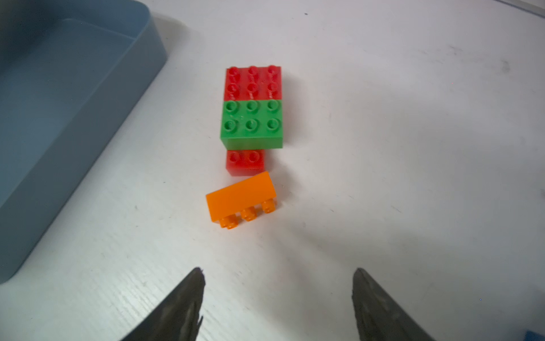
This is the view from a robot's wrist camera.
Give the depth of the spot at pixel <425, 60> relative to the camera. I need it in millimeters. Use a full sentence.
From the lens, the spot at pixel <425, 60> is about 210 millimeters away.
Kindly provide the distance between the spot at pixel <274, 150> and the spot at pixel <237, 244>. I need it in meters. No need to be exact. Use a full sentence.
Taking depth into account, the spot at pixel <274, 150> and the spot at pixel <237, 244> are 0.08 meters apart.
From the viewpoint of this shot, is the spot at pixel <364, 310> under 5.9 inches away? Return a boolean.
true
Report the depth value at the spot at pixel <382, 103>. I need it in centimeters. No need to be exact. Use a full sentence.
The spot at pixel <382, 103> sits 19 centimeters from the camera.
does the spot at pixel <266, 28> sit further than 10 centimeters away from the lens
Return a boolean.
true
